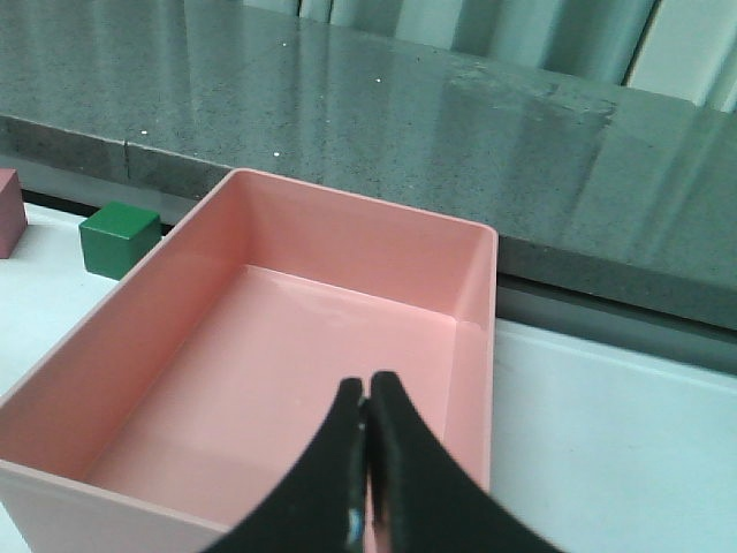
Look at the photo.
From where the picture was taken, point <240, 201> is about 20.2 inches away.
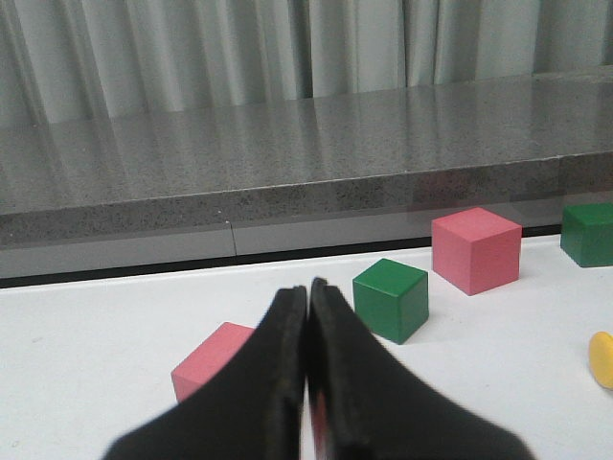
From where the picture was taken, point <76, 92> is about 45.2 inches away.
